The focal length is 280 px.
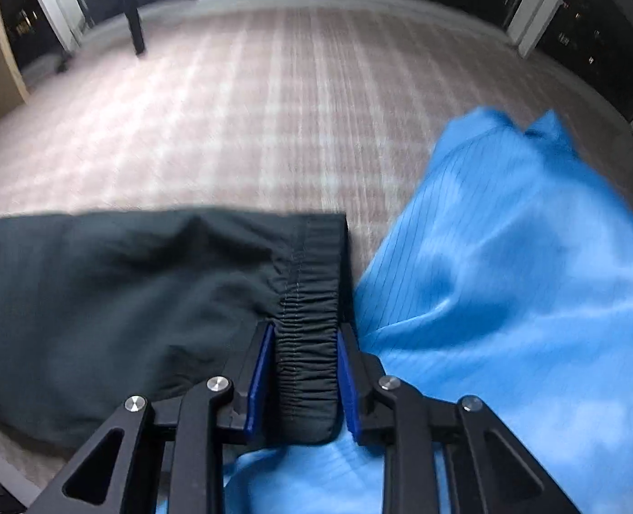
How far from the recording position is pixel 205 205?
202 mm

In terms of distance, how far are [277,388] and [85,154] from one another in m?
0.308

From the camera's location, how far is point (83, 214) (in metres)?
0.183

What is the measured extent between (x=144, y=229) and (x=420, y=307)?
0.183 m

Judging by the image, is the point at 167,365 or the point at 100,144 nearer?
the point at 167,365

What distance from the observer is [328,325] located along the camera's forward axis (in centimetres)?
12.8

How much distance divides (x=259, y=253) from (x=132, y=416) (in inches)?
4.38

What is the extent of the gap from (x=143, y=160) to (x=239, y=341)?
7.68 inches

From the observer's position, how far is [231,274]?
6.15 inches

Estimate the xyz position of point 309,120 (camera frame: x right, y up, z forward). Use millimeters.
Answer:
(-5, 125, 235)

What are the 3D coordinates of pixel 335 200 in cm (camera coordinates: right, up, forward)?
(1.4, 4.4, 21.1)

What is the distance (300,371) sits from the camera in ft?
0.397

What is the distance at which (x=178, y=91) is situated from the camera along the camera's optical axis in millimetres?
243

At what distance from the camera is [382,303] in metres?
0.148

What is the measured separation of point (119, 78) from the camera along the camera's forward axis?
253mm

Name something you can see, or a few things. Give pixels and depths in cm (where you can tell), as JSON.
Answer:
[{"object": "checked bed cover", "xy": [257, 106], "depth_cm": 23.8}, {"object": "blue garment", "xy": [507, 283]}, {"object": "stitched waistband", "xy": [302, 355], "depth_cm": 12.4}]

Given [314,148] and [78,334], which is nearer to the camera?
[78,334]

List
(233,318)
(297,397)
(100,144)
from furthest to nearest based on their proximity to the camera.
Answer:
(100,144) > (233,318) > (297,397)
